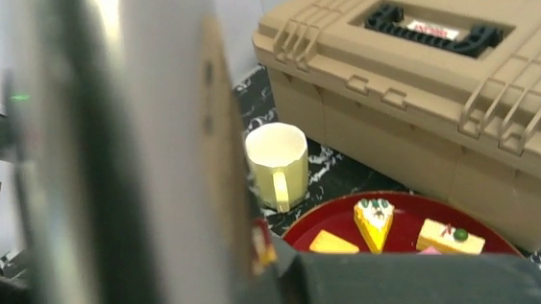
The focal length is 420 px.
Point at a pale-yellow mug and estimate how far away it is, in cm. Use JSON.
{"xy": [275, 141], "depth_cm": 56.1}
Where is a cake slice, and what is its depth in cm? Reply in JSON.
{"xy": [374, 210], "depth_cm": 53.1}
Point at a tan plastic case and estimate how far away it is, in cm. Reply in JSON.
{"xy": [481, 124], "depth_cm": 40.4}
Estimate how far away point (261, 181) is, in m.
0.560
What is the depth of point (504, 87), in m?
0.394
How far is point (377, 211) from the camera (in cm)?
52.9
